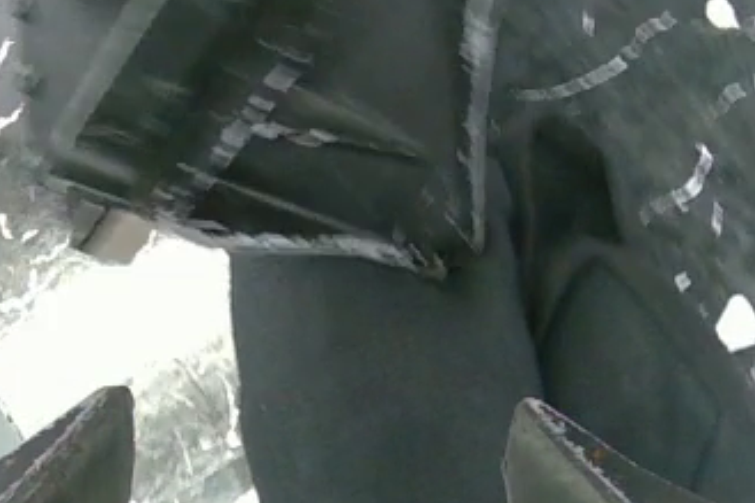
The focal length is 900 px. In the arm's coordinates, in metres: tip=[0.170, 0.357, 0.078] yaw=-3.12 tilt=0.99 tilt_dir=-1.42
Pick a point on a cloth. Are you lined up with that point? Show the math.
Cloth: pixel (388, 380)
Spot straight below the gripper: (359, 415)
Offset right in the image ≈ 0.006 m
Offset up in the image ≈ 0.007 m
Image right, in the arm's axes = (cos(yaw), sin(yaw)) = (cos(-3.12), sin(-3.12)) = (-1.000, -0.022)
Image up, in the arm's axes = (-sin(yaw), cos(yaw)) = (0.022, -1.000)
Move = offset right · image right + offset up · image up = 0.006 · (-1.000, -0.022) + 0.007 · (0.022, -1.000) = (-0.006, -0.007) m
Target = tip + move = (0.170, 0.357) + (-0.006, -0.007) = (0.164, 0.350) m
Length of the move = √((-0.006)² + (-0.007)²) = 0.009 m
Lined up (within 0.02 m)? 0.009 < 0.02, so yes
